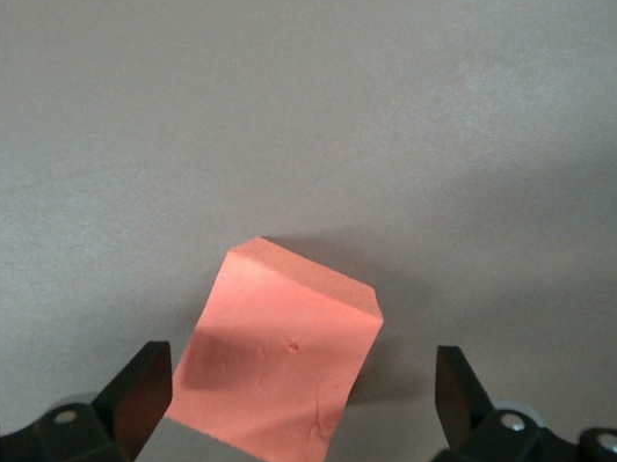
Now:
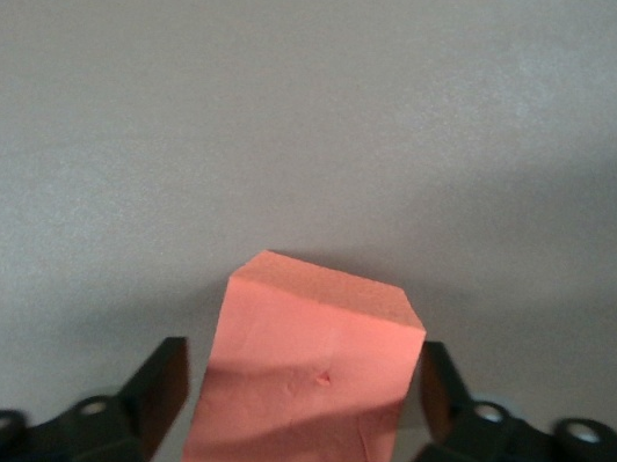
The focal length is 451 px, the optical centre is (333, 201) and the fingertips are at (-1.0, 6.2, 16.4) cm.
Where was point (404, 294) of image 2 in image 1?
[373, 292]
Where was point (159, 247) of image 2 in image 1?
[160, 261]
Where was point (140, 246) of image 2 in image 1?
[144, 261]
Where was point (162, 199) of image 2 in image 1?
[161, 219]
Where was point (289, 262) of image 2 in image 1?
[279, 250]
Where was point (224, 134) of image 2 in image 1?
[213, 159]
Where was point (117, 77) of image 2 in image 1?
[116, 113]
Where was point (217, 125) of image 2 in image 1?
[206, 151]
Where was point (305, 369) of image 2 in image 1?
[279, 337]
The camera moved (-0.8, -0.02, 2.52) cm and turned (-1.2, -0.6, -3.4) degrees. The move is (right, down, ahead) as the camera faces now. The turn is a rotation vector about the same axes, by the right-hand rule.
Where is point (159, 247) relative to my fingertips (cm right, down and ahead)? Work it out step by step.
In image 1: (160, 261)
Lens distortion: small
Corrected for the turn = (160, 261) rotated by (1.2, 0.6, 3.4) degrees = (163, 241)
Shift in y = 241 - 247 = -6 px, too small to triangulate
Depth ~ 18.5 cm
Right of the camera = (x - centre x) * depth / focal length = (159 - 333) * 18.5 / 451 = -7.1 cm
Down from the camera = (y - centre y) * depth / focal length = (247 - 201) * 18.5 / 451 = 1.9 cm
From the fingertips = (right, down, depth) - fingertips = (-7.1, 1.9, 18.5) - (-1.0, 6.2, 16.4) = (-6.1, -4.3, 2.1) cm
Between the fingers? no
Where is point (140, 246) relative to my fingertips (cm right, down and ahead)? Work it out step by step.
In image 1: (144, 261)
Lens distortion: small
Corrected for the turn = (144, 261) rotated by (1.2, 0.6, 3.4) degrees = (147, 240)
Shift in x = 147 - 140 = 7 px, too small to triangulate
Depth ~ 18.6 cm
Right of the camera = (x - centre x) * depth / focal length = (140 - 333) * 18.6 / 451 = -8.0 cm
Down from the camera = (y - centre y) * depth / focal length = (246 - 201) * 18.6 / 451 = 1.9 cm
From the fingertips = (right, down, depth) - fingertips = (-8.0, 1.9, 18.6) - (-1.0, 6.2, 16.4) = (-7.0, -4.3, 2.2) cm
Between the fingers? no
